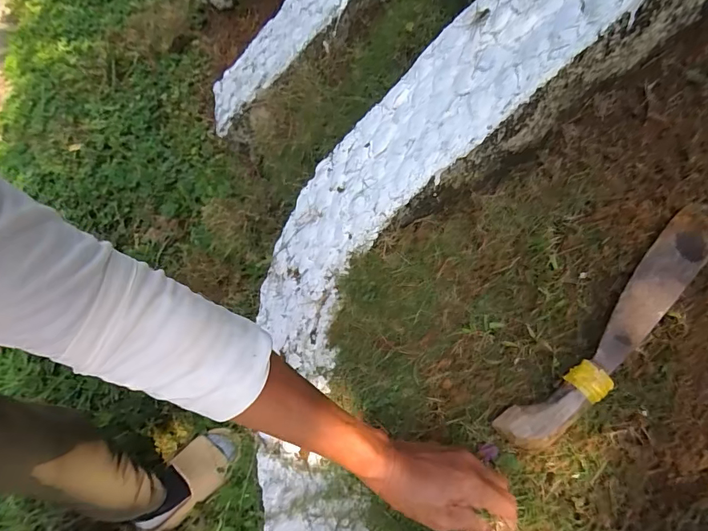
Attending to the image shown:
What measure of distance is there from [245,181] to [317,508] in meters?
0.740

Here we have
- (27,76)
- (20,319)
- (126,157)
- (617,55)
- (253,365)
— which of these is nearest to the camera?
(20,319)

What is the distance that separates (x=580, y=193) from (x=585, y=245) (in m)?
0.064

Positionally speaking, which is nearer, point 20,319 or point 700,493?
point 20,319

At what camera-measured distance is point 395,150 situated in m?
0.553

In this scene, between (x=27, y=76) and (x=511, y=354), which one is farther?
(x=27, y=76)

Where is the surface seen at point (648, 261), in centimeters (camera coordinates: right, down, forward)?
(31.1, -0.4, 44.4)

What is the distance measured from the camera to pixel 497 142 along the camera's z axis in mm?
501

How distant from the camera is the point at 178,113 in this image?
1.365m

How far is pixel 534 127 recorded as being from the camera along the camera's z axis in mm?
501

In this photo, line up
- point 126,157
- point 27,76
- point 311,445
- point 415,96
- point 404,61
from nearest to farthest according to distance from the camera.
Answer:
1. point 311,445
2. point 415,96
3. point 404,61
4. point 126,157
5. point 27,76

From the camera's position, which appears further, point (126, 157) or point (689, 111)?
point (126, 157)

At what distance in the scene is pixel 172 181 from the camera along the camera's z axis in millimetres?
1284

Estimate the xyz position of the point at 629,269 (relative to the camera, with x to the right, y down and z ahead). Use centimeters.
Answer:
(29.6, 0.5, 45.1)

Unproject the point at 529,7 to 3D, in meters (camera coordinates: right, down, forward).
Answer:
(0.197, -0.288, 0.482)

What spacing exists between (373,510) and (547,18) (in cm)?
54.4

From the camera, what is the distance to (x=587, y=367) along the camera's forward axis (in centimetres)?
40.2

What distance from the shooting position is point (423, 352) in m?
0.491

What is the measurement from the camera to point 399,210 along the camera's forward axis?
0.538 metres

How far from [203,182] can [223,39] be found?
1.736ft

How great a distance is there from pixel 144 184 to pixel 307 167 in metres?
0.726

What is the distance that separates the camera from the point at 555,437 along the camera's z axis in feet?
1.316

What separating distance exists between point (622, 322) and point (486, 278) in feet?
0.503
